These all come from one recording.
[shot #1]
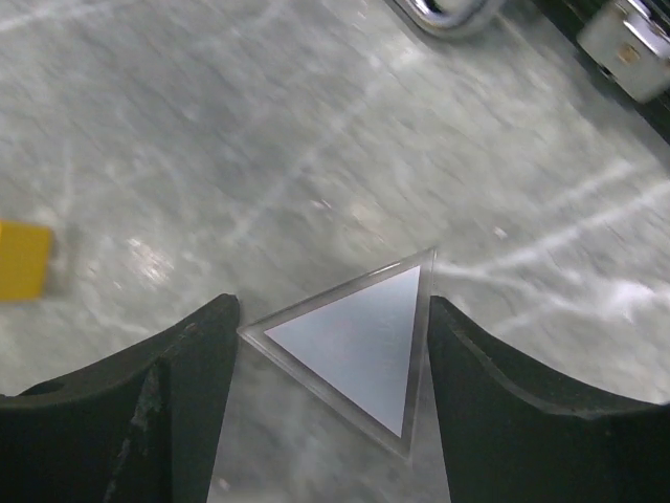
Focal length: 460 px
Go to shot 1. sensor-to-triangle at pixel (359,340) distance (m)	0.153
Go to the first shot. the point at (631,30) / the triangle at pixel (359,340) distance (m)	0.121
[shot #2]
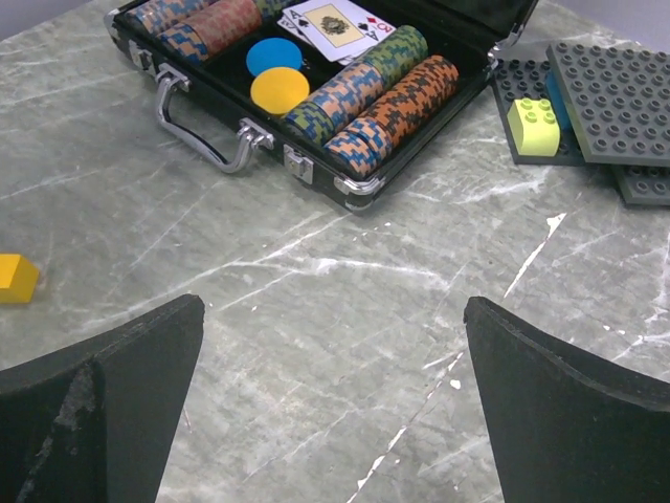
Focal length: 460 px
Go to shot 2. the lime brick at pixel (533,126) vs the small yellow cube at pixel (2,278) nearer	small yellow cube
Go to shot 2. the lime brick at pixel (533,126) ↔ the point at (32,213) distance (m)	0.400
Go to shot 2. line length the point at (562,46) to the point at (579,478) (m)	0.415
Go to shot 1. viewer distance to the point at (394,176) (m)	0.157
